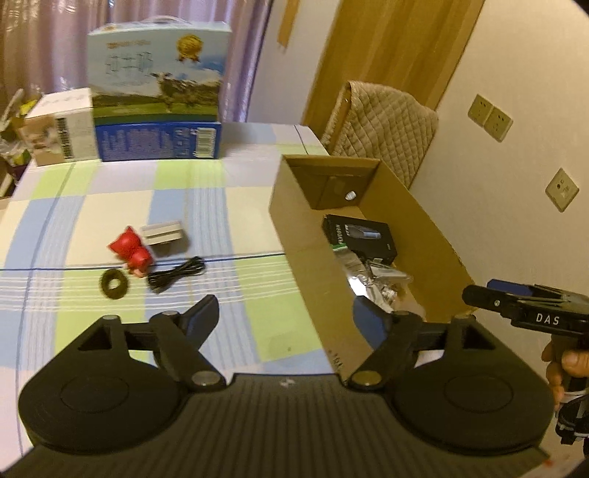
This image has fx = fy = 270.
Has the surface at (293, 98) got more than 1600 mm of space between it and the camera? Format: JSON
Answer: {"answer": false}
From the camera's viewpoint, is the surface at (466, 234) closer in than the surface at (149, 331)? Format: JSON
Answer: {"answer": false}
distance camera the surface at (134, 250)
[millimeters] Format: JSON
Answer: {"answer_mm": 351}
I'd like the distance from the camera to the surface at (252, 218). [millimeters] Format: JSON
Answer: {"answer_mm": 489}
